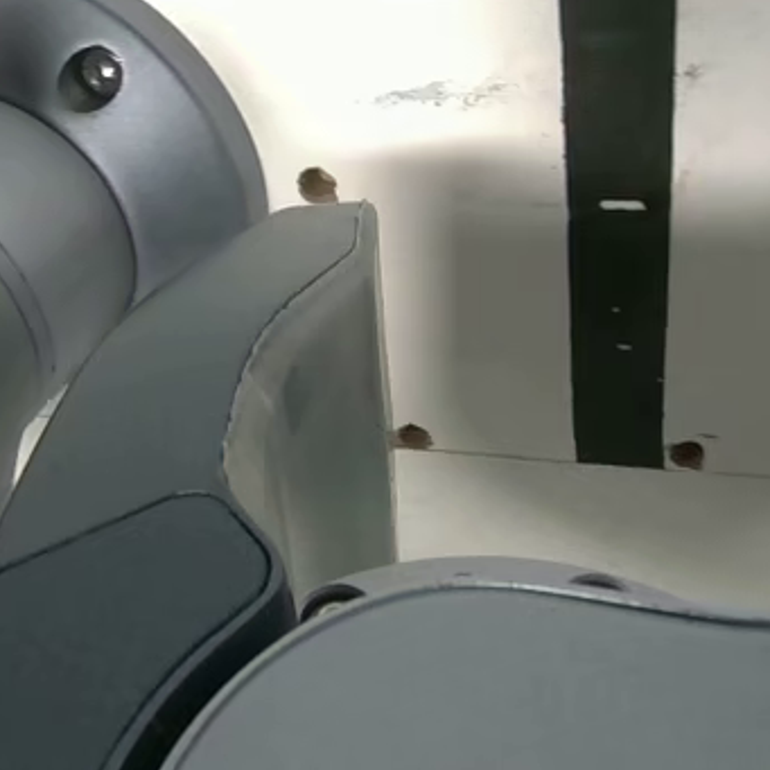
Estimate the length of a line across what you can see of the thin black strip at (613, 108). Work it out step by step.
Physical size ≈ 1.9 cm
Edges: (565, 108), (671, 108)
Apparent size = 671 - 565 = 106 px
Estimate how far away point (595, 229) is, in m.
0.18
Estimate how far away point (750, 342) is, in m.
0.18
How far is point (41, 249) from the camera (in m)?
0.16
